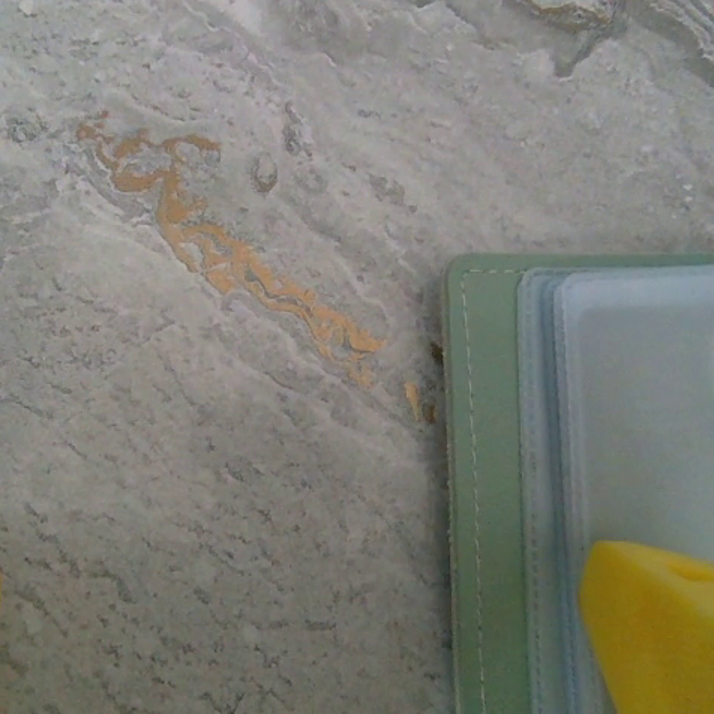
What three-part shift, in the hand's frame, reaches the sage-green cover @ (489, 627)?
3.3 centimeters to the right / 1.0 centimeters down / 0.1 centimeters back

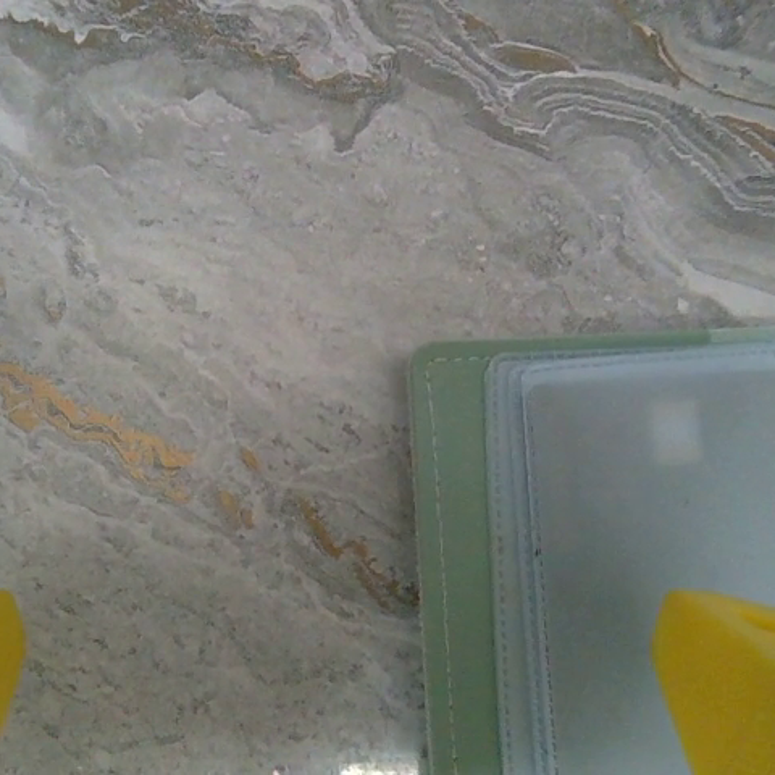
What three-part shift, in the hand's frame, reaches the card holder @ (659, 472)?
6.0 centimeters to the right / 0.8 centimeters up / 3.0 centimeters forward

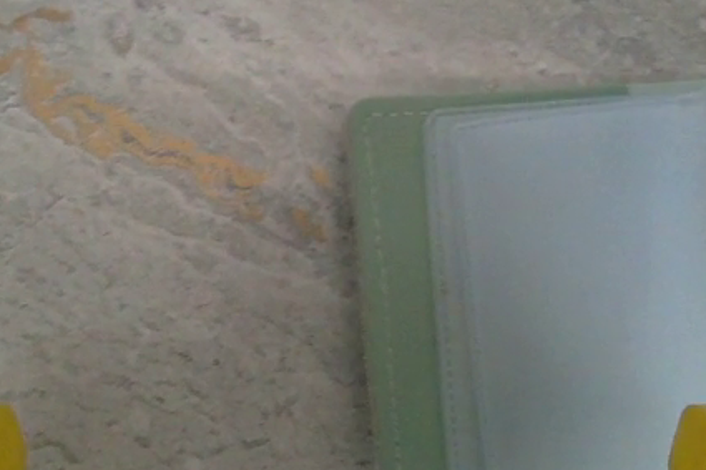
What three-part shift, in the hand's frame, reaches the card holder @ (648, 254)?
6.2 centimeters to the right / 0.4 centimeters up / 4.6 centimeters forward

